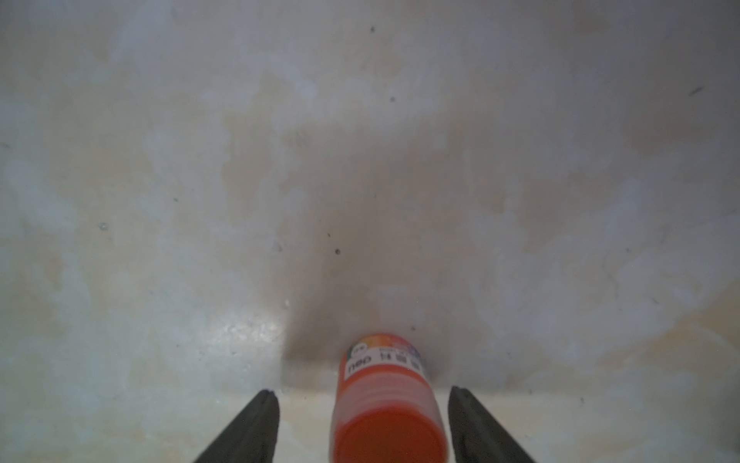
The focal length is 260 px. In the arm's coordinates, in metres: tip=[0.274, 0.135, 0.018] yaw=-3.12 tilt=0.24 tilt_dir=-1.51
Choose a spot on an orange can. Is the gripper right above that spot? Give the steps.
Orange can: at (386, 420)
Going straight down, the gripper lands at: (366, 393)
Error right in the image ≈ 0.005 m
Error up in the image ≈ 0.011 m (measured in the arm's xy plane; from this camera angle, the point appears below the landing spot)
Image right, in the arm's axes = (cos(yaw), sin(yaw)) = (cos(-3.12), sin(-3.12)) = (-1.000, -0.022)
Image up, in the arm's axes = (-sin(yaw), cos(yaw)) = (0.022, -1.000)
Move = error right × image right + error up × image up = 0.005 × (-1.000, -0.022) + 0.011 × (0.022, -1.000) = (-0.005, -0.011) m
New position = tip + move = (0.274, 0.135) + (-0.005, -0.011) = (0.269, 0.124) m
Distance to move = √((-0.005)² + (-0.011)²) = 0.012 m
Lined up (within 0.02 m)? 0.012 < 0.02, so yes
